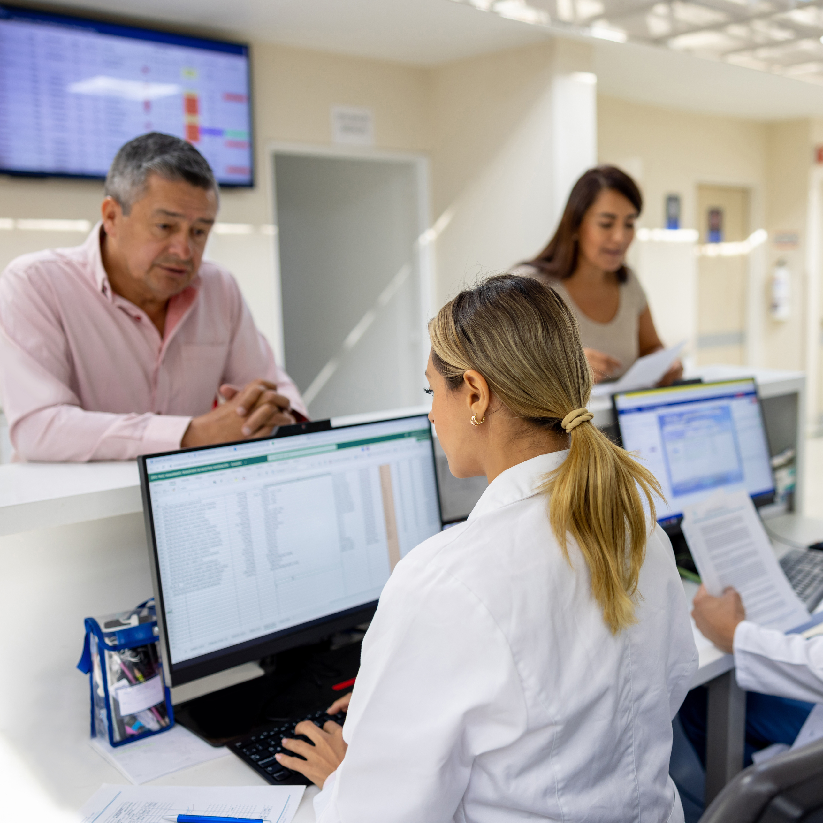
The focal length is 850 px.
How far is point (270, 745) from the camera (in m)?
1.22
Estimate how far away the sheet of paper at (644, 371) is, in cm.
211.9
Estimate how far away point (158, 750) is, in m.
1.22
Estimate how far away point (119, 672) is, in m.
1.24
